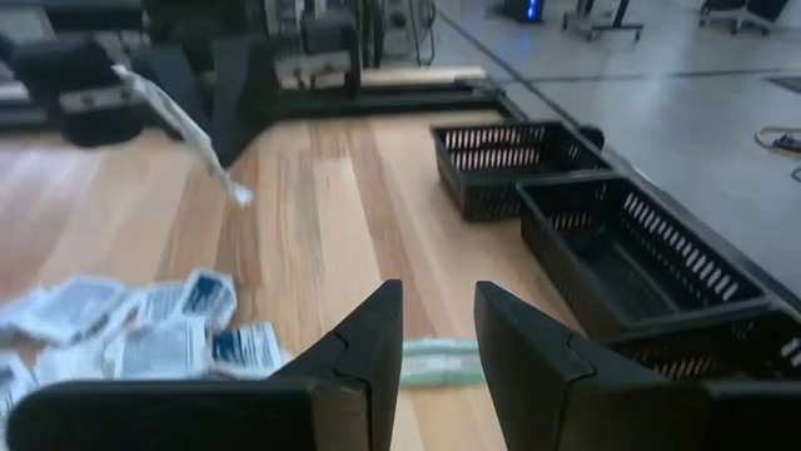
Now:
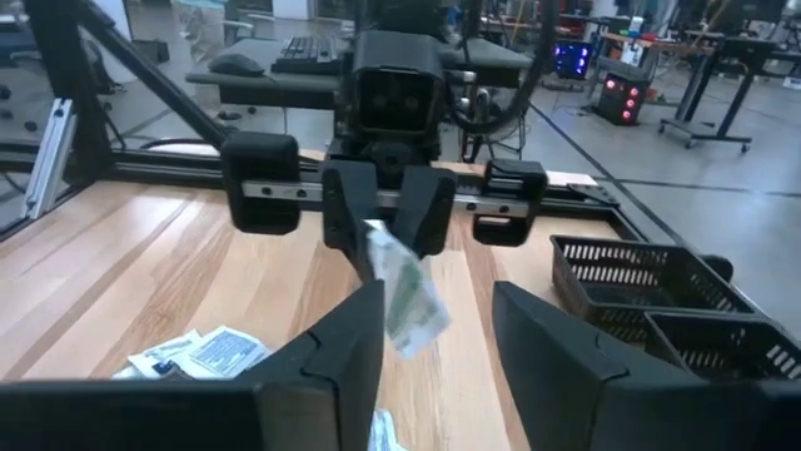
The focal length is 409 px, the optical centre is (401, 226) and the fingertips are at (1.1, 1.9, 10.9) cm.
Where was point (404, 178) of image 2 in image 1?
[214, 52]
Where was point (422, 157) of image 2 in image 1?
[232, 29]
